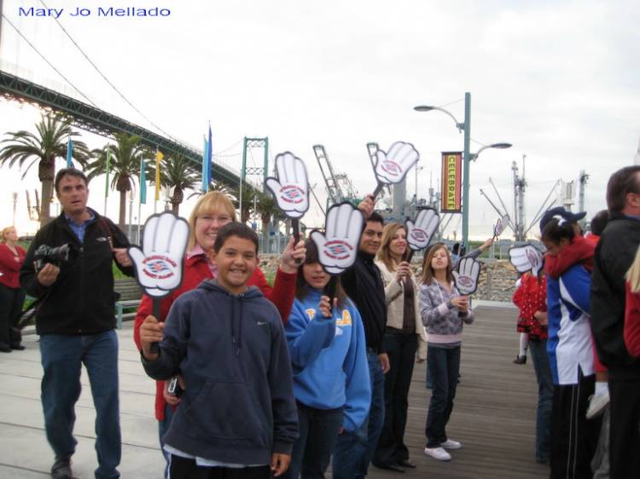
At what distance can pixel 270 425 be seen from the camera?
7.47 ft

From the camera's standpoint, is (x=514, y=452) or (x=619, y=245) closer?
(x=619, y=245)

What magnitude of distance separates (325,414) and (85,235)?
1.76 metres

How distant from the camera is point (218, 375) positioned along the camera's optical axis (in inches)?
86.6

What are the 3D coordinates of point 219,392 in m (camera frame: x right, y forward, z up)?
(-0.35, 2.19, -0.53)

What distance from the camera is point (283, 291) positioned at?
265 cm

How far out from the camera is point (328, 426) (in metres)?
2.79

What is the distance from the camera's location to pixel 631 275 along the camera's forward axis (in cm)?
228

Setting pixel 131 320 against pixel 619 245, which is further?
pixel 131 320

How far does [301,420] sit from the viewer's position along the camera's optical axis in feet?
8.98

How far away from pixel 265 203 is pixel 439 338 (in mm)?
58488

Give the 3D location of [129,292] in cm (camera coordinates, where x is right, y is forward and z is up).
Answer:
(-380, 1251, -106)

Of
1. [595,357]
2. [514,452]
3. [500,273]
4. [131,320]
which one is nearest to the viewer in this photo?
[595,357]

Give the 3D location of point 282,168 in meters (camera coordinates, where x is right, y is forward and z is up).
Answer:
(-0.16, 2.77, 0.32)

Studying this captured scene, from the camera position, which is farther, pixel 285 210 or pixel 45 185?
pixel 45 185

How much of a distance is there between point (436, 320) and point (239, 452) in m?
2.66

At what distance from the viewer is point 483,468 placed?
14.7ft

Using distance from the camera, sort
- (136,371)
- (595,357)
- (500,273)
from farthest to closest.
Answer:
(500,273)
(136,371)
(595,357)

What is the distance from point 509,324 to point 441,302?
1049 centimetres

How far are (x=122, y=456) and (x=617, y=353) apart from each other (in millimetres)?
3151

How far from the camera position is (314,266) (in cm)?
289

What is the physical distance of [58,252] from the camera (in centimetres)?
321

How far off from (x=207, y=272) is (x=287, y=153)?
638 millimetres
